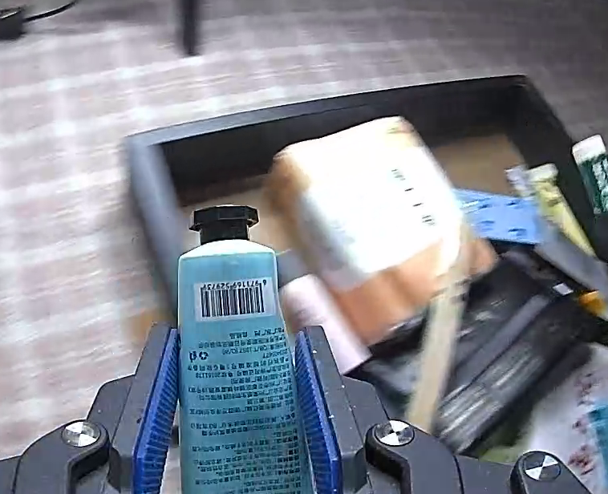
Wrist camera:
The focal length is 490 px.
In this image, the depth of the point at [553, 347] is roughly 244 millimetres.
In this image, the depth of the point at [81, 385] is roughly 214 millimetres.
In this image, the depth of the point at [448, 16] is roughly 454 millimetres.
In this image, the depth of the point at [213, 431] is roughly 102 millimetres.
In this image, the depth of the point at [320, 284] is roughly 258 millimetres.
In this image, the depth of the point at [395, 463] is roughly 73 millimetres.
